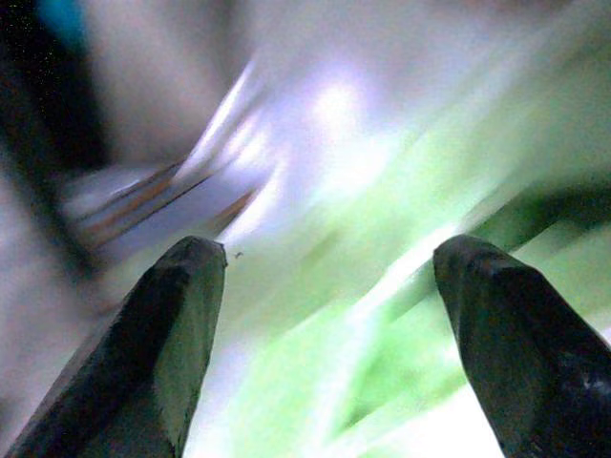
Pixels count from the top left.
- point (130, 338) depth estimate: 6.2 centimetres
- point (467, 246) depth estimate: 9.2 centimetres
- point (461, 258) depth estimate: 9.1 centimetres
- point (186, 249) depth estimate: 8.9 centimetres
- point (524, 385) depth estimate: 6.6 centimetres
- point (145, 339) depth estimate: 6.1 centimetres
